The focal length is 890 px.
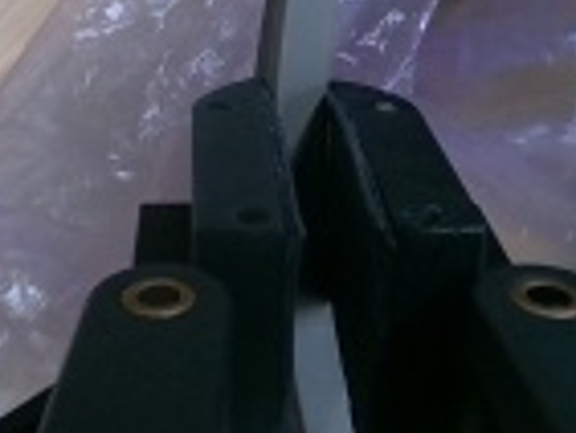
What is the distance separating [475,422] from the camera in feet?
0.258

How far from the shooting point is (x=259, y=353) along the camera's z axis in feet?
0.272

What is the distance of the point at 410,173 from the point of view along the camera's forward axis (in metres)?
0.089

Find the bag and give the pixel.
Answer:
(132, 91)

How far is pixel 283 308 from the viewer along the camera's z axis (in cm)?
8.2

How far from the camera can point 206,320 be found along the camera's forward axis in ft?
0.233

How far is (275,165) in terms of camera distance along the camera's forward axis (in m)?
0.089

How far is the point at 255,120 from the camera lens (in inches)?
3.88

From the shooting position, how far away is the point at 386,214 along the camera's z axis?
0.271 feet
